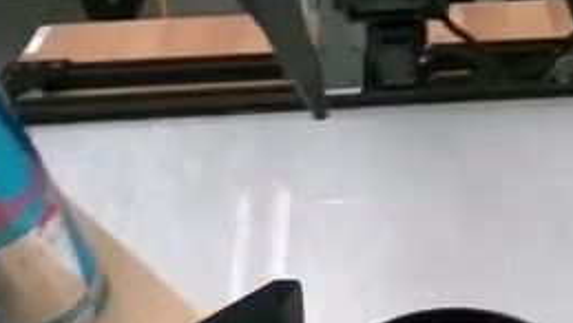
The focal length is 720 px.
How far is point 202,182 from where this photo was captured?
0.625m

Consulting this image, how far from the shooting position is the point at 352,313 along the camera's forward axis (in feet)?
1.631

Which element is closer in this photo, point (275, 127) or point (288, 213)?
point (288, 213)

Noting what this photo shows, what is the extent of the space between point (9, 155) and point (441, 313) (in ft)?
0.666

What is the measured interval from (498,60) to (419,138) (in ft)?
0.382

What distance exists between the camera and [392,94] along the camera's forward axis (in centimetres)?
65.4

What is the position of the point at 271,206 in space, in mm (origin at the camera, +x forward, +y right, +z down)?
(590, -9, 37)

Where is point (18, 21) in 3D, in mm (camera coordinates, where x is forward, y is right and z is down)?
(2588, -851, -458)

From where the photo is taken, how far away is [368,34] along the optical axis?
0.651 metres

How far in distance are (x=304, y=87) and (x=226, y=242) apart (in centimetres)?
38.6

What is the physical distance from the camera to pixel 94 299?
13.18 inches

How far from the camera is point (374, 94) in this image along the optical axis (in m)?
0.657

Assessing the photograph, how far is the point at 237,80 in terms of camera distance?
0.712 m

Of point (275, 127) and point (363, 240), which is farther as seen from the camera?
point (275, 127)

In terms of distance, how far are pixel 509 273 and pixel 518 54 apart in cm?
25.2

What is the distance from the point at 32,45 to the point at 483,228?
53.3 centimetres

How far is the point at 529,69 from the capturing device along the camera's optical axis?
2.096ft

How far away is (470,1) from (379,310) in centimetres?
48.3

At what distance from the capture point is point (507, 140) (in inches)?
23.56

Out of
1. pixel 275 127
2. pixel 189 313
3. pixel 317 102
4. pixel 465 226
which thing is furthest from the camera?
pixel 275 127

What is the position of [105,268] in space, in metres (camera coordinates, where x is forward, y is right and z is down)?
(0.364, -0.083, 0.051)

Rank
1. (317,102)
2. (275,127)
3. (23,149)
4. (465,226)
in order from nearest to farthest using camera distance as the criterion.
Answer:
(317,102)
(23,149)
(465,226)
(275,127)

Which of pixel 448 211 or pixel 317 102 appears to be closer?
pixel 317 102
